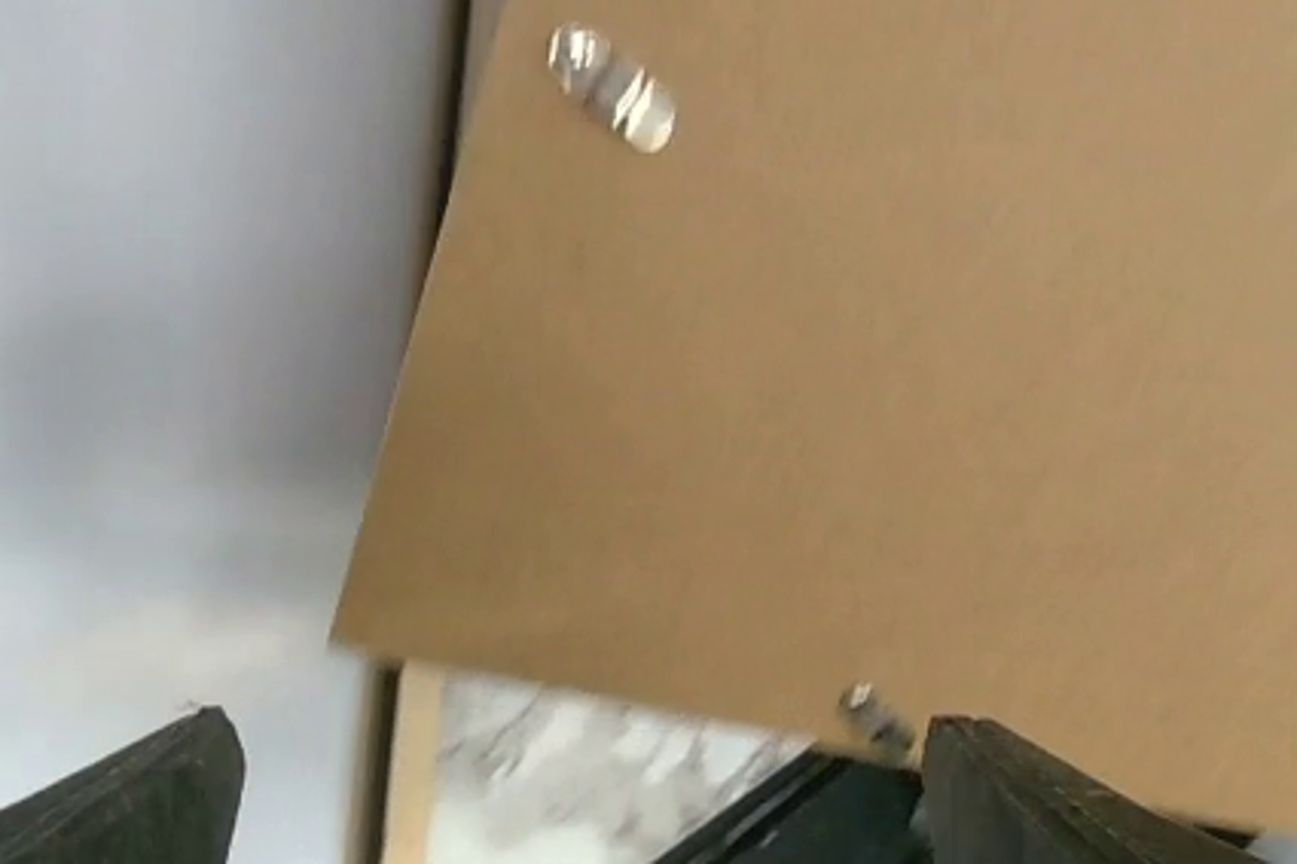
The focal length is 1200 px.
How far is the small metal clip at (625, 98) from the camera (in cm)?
18.5
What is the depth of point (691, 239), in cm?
20.4
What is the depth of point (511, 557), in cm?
22.3
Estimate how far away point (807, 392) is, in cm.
22.1
